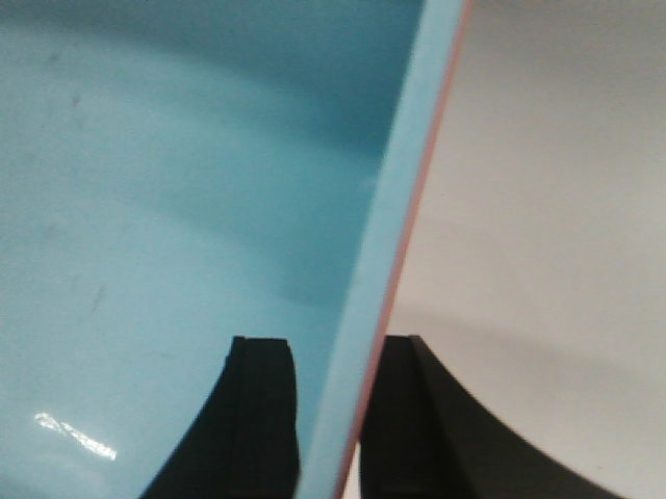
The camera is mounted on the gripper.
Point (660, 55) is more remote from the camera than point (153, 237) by 18.5 centimetres.
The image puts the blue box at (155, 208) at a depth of 18.2 centimetres.
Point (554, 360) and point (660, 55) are 22.8 centimetres apart.
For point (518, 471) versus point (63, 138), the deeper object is point (63, 138).
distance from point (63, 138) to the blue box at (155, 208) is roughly 4.4 centimetres
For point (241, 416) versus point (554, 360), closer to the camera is point (241, 416).
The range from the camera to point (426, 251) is 35.6 centimetres.
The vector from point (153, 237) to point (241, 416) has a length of 11.4 centimetres.
